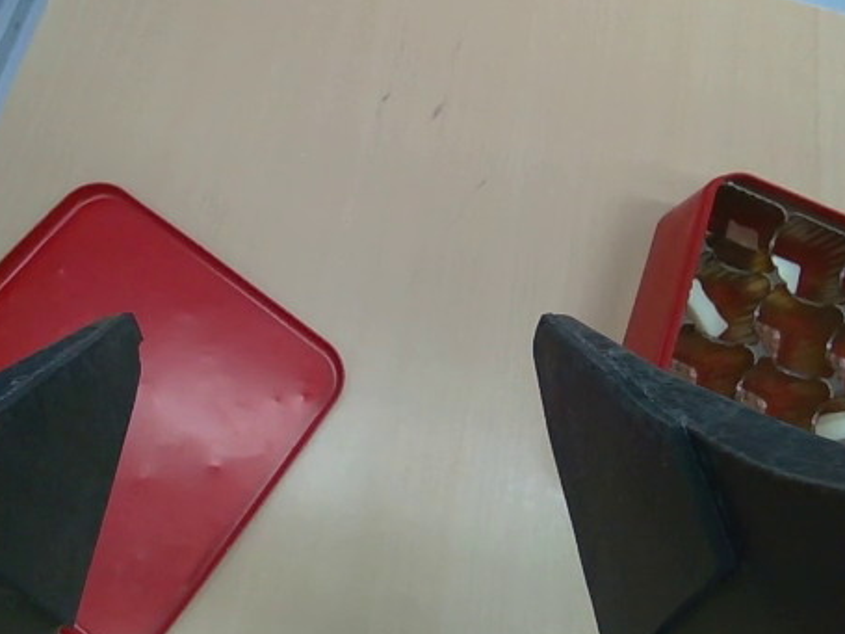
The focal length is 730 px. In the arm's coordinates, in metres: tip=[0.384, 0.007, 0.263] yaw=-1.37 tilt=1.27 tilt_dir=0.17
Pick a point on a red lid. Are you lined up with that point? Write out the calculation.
Red lid: at (238, 382)
Going straight down, the gripper lands at: (305, 457)
Offset right in the picture ≈ -0.037 m
Offset up in the picture ≈ 0.038 m
Picture right, in the arm's axes = (cos(yaw), sin(yaw)) = (cos(-1.37), sin(-1.37)) = (0.199, -0.980)
Picture up, in the arm's axes = (-sin(yaw), cos(yaw)) = (0.980, 0.199)
Move = offset right · picture right + offset up · picture up = -0.037 · (0.199, -0.980) + 0.038 · (0.980, 0.199) = (0.030, 0.044) m
New position = tip + move = (0.384, 0.007) + (0.030, 0.044) = (0.414, 0.051) m
Distance to move = √(0.030² + 0.044²) = 0.053 m
Lined up (within 0.02 m)? 0.053 ≥ 0.02, so no
